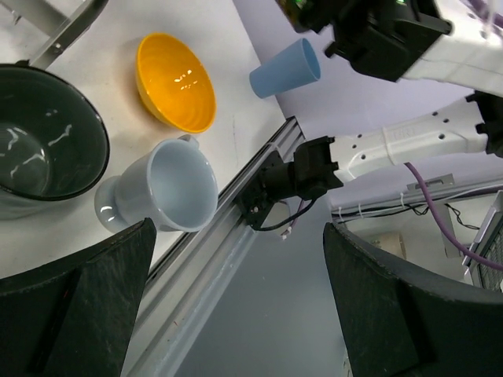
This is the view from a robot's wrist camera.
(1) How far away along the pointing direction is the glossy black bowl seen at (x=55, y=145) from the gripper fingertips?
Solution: 10.6 centimeters
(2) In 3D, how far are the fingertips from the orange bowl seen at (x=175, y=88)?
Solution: 31.9 centimeters
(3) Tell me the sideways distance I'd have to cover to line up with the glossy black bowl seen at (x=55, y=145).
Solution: 15.7 centimeters left
